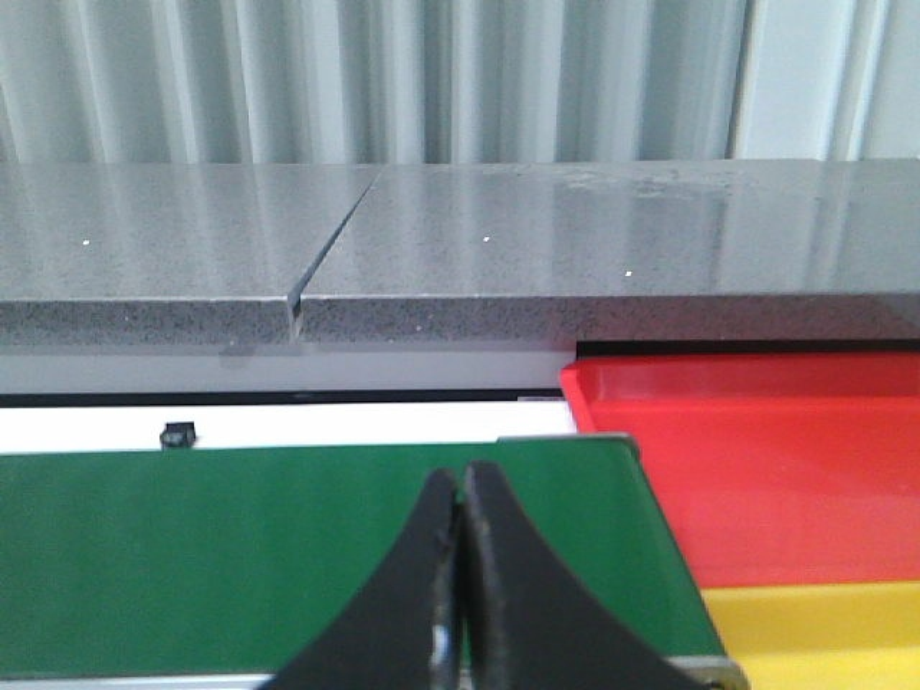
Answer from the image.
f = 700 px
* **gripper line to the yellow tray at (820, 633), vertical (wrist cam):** down: 0.178 metres
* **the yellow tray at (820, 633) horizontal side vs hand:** right
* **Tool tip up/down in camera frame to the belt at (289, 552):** down
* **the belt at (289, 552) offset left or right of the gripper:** left: 0.075 metres
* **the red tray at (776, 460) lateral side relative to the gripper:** right
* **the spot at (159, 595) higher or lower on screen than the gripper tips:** lower
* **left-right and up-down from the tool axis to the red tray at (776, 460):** right: 0.217 metres, then down: 0.183 metres
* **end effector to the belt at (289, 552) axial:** 0.157 metres
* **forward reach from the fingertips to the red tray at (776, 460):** 0.321 metres
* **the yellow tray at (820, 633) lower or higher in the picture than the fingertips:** lower
